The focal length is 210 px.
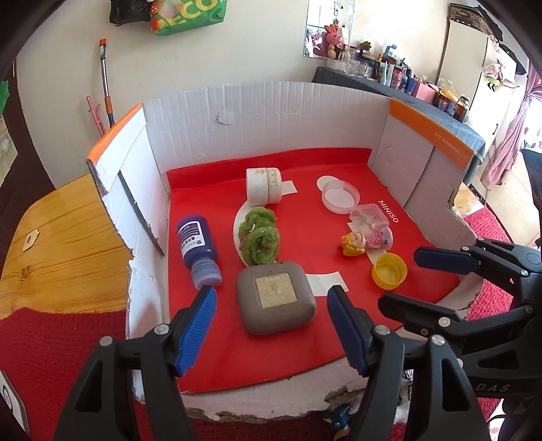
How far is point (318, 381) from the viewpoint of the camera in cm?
9.5

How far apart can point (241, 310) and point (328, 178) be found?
0.183 m

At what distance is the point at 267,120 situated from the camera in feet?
0.623

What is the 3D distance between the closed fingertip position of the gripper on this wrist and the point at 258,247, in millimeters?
32

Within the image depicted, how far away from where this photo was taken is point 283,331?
129 mm

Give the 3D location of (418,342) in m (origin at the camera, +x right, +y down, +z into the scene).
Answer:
(0.061, 0.044, 0.061)

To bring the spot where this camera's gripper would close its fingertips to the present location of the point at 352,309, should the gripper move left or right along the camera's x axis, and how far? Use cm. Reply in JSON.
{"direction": "right", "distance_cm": 3.8}

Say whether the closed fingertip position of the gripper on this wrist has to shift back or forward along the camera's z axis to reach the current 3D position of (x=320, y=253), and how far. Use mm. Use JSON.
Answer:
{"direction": "forward", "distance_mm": 42}

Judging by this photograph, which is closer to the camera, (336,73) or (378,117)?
(378,117)

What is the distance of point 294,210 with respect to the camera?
0.203 meters

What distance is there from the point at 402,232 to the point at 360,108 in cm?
14.9

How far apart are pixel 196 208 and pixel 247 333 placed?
0.131m

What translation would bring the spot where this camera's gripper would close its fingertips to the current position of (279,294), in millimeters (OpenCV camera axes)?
(5, 2, -4)

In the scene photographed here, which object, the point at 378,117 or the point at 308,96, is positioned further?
the point at 378,117

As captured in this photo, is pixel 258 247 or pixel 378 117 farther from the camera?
pixel 378 117

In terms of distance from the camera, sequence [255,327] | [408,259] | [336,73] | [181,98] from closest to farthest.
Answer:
[255,327] < [181,98] < [408,259] < [336,73]

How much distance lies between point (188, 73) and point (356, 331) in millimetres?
1183

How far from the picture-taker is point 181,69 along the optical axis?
717 millimetres

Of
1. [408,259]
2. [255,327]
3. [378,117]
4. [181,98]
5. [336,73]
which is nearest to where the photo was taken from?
[255,327]

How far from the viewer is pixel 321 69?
2.841 feet

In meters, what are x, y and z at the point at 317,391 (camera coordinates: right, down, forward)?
(0.024, 0.082, 0.085)

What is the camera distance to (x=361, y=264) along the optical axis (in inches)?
6.51

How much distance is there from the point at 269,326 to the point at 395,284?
0.104 meters

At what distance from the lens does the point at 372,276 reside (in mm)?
154

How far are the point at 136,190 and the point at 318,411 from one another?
174mm

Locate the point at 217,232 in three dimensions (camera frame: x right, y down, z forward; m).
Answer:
(-0.049, -0.003, 0.182)

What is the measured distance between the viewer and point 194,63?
2.363 ft
